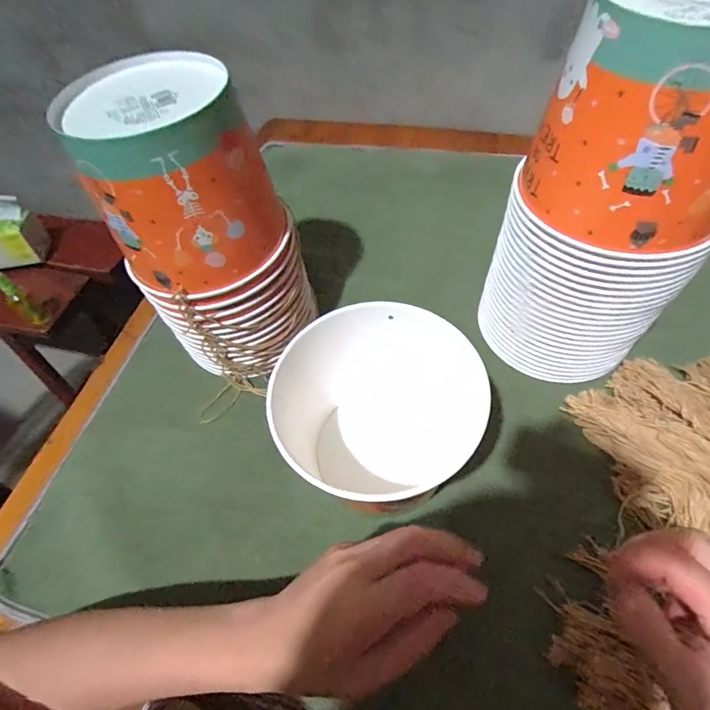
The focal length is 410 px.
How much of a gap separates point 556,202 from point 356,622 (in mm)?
314

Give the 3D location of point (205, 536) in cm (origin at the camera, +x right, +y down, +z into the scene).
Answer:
(-14.0, 17.1, 39.0)

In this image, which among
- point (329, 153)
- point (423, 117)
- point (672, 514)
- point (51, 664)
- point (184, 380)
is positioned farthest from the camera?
point (423, 117)

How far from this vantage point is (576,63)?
0.270 metres

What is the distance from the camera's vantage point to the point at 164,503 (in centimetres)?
40.1

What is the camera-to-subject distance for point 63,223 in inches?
36.13

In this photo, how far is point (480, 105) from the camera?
79.6cm

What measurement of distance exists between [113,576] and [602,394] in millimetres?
489

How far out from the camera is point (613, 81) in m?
0.249

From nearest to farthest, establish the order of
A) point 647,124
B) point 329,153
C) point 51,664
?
point 647,124 < point 51,664 < point 329,153

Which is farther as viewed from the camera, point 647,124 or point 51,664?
point 51,664

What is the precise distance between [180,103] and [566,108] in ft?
0.920

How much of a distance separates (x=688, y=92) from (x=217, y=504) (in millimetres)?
465

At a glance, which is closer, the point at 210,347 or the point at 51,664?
the point at 51,664

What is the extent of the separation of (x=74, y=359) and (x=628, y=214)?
4.572 feet

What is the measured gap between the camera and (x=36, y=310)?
828 millimetres

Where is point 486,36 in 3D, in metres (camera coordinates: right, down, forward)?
(0.224, -0.543, 0.706)

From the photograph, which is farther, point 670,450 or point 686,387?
point 686,387

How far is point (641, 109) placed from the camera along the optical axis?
246mm

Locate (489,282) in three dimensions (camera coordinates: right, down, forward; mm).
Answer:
(150, -80, 462)

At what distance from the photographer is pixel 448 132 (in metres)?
0.843

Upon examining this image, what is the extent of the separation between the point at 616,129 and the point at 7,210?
1099 mm

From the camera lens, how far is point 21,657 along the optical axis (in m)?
0.276
